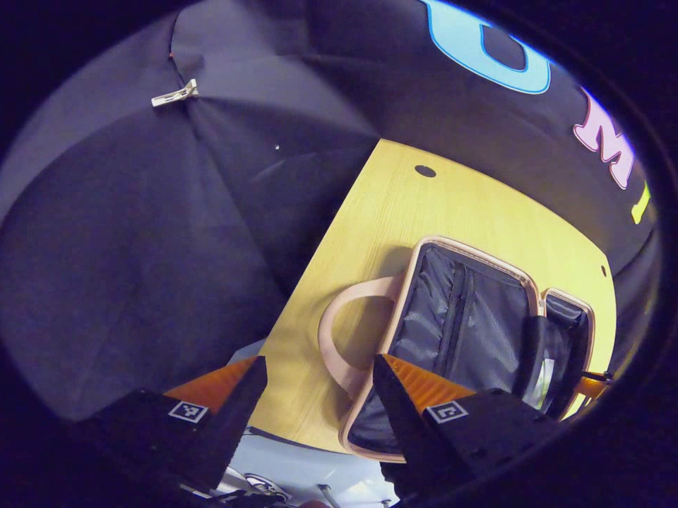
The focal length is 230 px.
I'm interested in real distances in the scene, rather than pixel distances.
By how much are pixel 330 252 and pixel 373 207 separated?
5.27 inches

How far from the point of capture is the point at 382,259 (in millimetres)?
319

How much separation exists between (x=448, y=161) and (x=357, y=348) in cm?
55.8

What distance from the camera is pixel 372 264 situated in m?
0.31

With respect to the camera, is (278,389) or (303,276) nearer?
(278,389)

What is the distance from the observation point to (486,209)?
419 mm

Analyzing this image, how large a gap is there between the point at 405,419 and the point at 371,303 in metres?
0.20

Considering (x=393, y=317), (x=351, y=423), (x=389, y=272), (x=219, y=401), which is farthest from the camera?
(x=389, y=272)

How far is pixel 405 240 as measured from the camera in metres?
0.34

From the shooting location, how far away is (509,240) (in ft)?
1.23

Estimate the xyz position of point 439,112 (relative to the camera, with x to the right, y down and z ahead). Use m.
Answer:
(0.228, -0.349, 0.365)

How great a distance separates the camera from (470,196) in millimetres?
436

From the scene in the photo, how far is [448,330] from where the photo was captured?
0.737ft

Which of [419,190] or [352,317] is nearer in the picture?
[352,317]

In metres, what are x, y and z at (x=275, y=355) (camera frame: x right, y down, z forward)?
(-0.069, 0.130, 0.222)

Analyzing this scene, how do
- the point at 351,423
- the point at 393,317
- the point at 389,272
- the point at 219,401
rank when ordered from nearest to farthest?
1. the point at 219,401
2. the point at 351,423
3. the point at 393,317
4. the point at 389,272

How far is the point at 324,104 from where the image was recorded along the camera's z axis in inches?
16.32

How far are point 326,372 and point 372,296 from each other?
119mm

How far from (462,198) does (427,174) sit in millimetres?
102

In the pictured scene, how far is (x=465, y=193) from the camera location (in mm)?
439

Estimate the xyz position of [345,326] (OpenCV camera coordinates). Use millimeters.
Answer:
(9, 96, 253)

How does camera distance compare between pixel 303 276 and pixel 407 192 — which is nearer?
pixel 303 276

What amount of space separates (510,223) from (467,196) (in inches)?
4.95
